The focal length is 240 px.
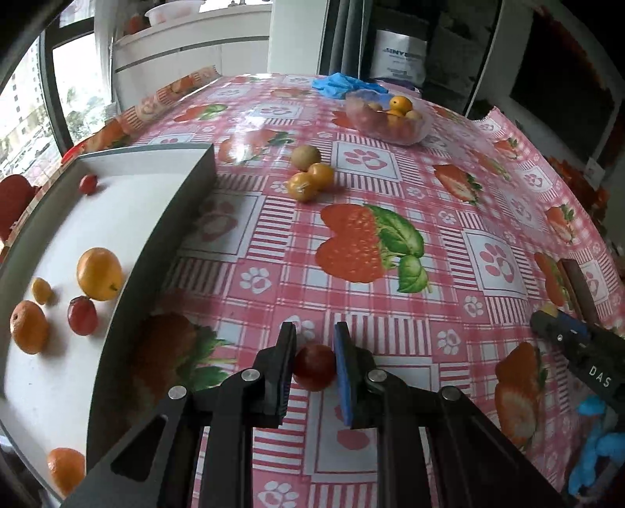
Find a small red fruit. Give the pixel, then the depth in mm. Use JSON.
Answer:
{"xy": [315, 366], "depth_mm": 98}

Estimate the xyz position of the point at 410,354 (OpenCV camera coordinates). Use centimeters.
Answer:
(5.6, 5.2, 12.9)

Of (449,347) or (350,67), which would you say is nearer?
(449,347)

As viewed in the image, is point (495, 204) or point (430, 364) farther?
point (495, 204)

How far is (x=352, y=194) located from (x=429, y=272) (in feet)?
0.309

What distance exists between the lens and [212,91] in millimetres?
379

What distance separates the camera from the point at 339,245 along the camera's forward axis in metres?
0.169

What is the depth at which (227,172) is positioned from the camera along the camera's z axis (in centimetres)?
20.6

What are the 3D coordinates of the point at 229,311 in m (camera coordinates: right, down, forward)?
(-0.050, 0.025, 0.133)

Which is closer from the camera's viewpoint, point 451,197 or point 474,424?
point 474,424

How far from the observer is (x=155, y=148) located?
17.4cm

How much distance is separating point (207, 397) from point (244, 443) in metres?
0.027

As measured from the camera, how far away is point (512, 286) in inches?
6.53

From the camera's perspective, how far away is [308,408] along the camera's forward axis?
0.108 metres

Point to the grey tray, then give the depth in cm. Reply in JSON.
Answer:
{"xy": [171, 219], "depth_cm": 13.5}

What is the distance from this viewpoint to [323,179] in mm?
189

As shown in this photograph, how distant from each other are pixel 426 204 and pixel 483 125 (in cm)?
54.5

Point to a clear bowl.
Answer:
[391,118]

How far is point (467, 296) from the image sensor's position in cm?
15.6

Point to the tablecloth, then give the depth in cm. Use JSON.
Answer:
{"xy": [391, 176], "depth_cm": 23.0}
